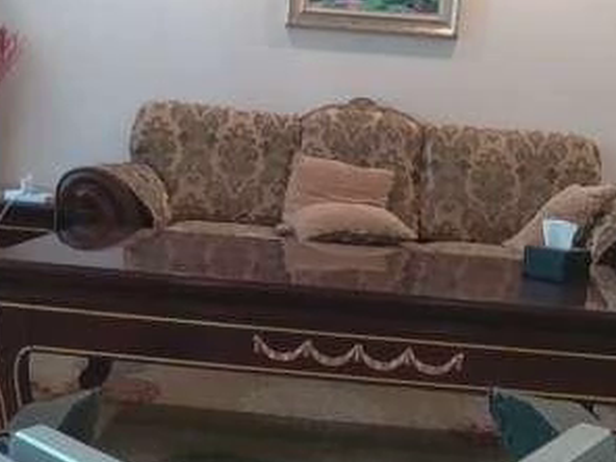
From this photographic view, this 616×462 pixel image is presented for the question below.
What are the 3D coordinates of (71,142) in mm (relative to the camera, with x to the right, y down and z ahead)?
(-1150, -430, 3891)

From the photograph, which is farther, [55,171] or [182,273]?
[55,171]

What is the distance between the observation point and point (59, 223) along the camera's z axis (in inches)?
118.27

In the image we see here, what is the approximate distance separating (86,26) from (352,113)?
1.36 metres

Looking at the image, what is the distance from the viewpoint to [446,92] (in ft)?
12.68

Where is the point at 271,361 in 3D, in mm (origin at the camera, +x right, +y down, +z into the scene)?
(-83, 285, 1796)

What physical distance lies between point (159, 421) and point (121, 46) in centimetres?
215.3

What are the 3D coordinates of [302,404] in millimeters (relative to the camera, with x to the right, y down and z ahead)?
(-21, 548, 2589)

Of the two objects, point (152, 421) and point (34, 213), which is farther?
point (34, 213)

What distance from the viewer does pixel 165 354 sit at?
1.79 m

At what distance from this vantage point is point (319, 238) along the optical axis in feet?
9.71

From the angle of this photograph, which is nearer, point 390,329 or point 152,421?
point 390,329

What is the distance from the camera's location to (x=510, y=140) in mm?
3600

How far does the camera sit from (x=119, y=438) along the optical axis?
214.7 centimetres

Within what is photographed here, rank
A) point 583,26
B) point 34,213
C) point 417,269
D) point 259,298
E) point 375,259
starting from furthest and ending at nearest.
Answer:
point 583,26 > point 34,213 > point 375,259 > point 417,269 > point 259,298

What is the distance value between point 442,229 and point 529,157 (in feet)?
1.61

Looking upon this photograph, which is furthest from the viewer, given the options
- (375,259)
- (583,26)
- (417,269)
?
(583,26)

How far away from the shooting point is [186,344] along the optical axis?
1794mm

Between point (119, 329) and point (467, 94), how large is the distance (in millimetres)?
2526

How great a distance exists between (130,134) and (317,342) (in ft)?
7.81

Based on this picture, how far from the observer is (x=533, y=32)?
12.567 ft

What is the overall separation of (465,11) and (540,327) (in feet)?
7.87

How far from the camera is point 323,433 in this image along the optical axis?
234.5 centimetres
